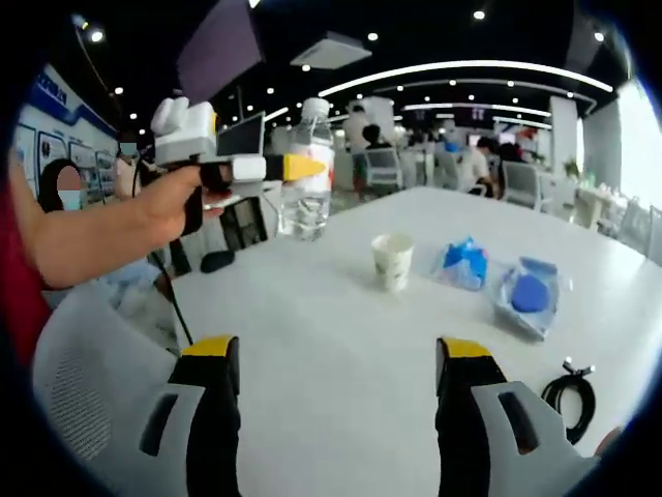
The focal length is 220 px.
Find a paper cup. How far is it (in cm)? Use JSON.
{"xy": [392, 258], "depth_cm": 32.6}
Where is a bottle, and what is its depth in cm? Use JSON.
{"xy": [307, 181], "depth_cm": 23.8}
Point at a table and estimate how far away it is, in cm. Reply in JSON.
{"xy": [341, 311], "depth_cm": 33.1}
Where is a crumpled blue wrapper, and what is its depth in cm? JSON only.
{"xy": [462, 264], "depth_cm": 33.0}
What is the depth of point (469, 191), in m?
2.016
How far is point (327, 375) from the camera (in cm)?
22.8
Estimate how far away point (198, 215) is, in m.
0.212
